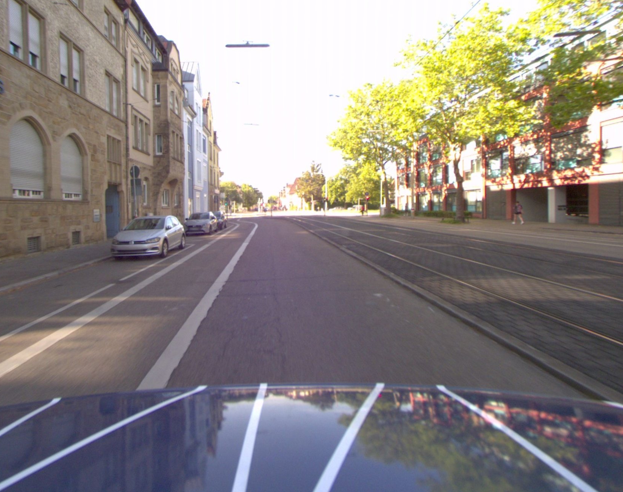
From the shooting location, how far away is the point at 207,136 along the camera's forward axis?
41.6 meters

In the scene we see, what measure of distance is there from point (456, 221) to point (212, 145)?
3247 cm

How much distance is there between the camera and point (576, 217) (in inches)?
1100

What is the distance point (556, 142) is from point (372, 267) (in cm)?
2521

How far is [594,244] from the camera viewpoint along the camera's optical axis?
14.8 m

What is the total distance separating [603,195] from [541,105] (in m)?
8.60

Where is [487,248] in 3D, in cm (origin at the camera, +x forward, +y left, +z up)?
(1219, -557, -1)

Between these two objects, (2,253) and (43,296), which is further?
(2,253)

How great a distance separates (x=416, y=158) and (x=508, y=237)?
3433 cm

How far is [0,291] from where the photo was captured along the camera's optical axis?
21.9 feet

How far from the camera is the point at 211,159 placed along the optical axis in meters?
45.5

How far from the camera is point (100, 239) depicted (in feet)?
50.1

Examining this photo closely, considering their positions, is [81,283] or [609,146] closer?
[81,283]

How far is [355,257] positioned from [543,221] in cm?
2407

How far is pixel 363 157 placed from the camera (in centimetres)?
4847

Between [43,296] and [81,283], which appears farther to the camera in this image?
[81,283]

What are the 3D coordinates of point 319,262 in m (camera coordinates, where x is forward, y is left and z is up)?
(10.07, -0.14, -0.45)

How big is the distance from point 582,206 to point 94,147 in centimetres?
3855

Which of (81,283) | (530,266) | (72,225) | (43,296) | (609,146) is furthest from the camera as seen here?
(609,146)

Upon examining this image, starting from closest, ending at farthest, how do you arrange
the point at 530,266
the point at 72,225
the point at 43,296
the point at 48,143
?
1. the point at 43,296
2. the point at 530,266
3. the point at 48,143
4. the point at 72,225

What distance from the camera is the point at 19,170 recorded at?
1010 centimetres

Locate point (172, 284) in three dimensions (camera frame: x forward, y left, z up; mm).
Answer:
(7652, 3219, -888)

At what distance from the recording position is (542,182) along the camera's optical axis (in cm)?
2835
